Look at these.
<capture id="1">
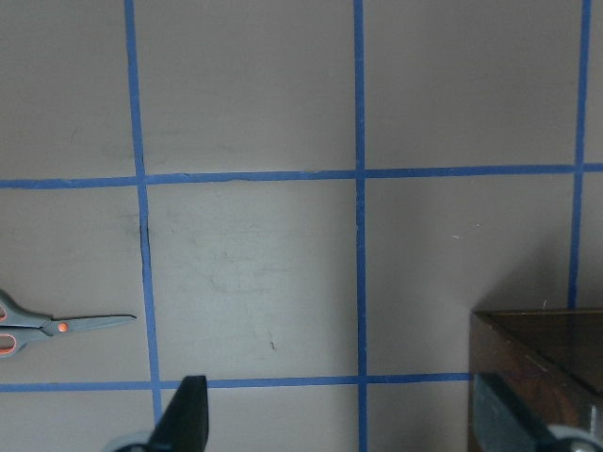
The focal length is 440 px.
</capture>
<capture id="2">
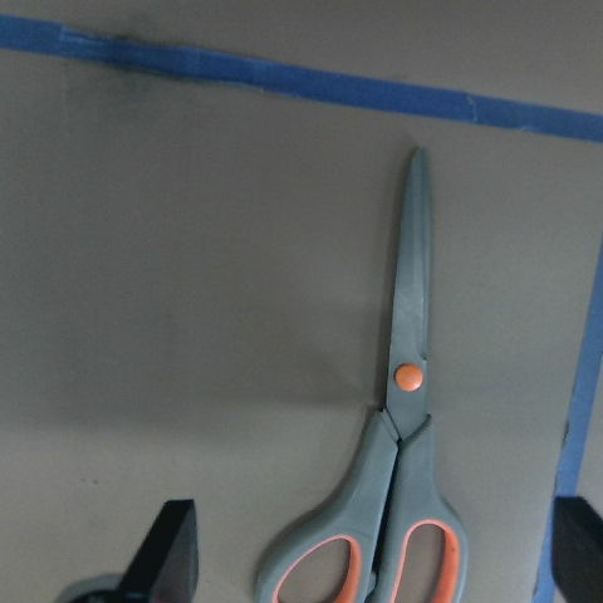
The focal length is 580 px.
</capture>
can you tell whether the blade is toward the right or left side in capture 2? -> right
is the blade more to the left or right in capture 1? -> left
